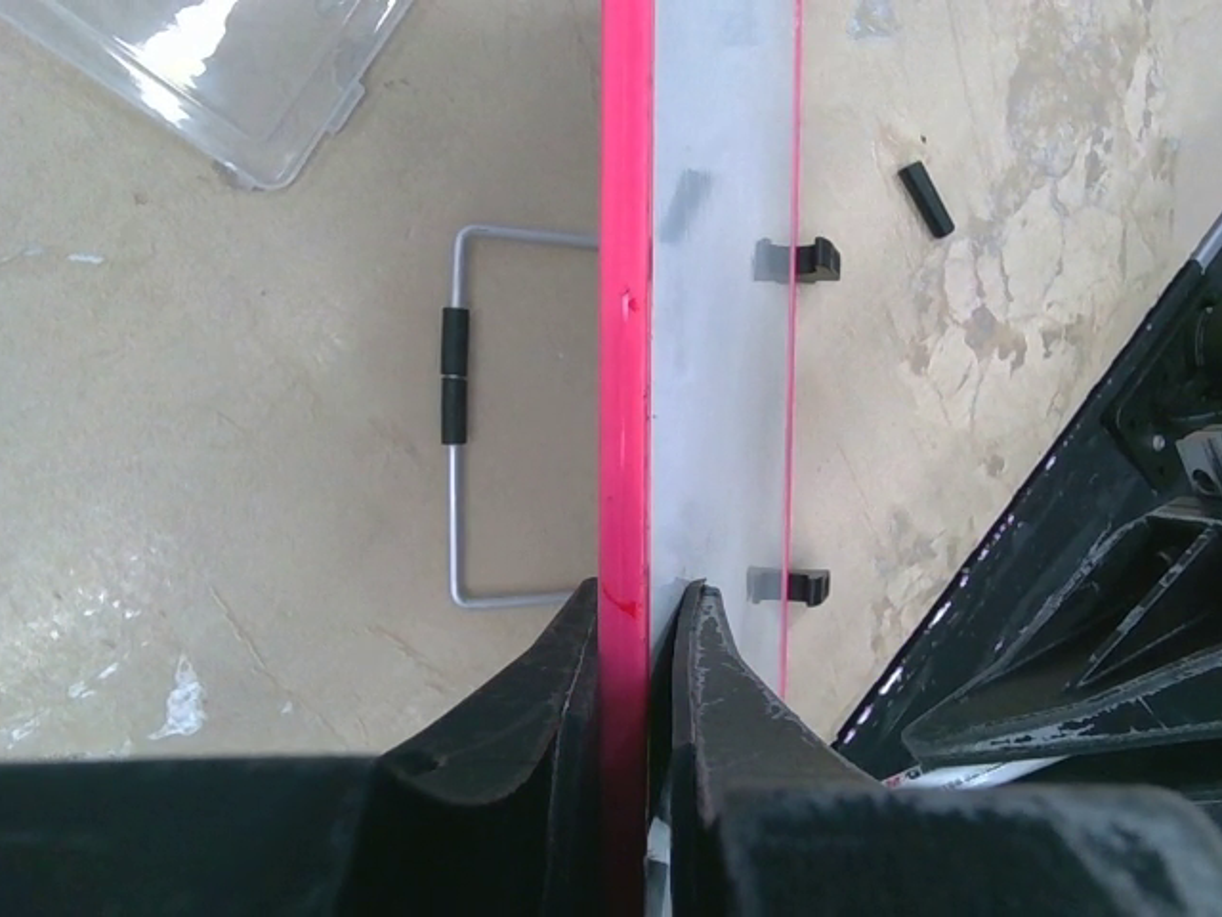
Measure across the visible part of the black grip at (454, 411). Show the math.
Actual span ≈ 2.6 cm
Endpoints: (454, 377), (454, 444)
Span in pixels = 444 - 377 = 67 px
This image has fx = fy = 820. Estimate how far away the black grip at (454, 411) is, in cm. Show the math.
Distance = focal length · actual span / span in pixels = 820 · 2.6 / 67 = 31.8 cm
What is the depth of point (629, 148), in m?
0.10
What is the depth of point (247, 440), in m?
0.29
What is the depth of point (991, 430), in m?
0.45
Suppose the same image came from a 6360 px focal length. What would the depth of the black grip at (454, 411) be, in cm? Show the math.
Distance = focal length · actual span / span in pixels = 6360 · 2.6 / 67 = 246.8 cm
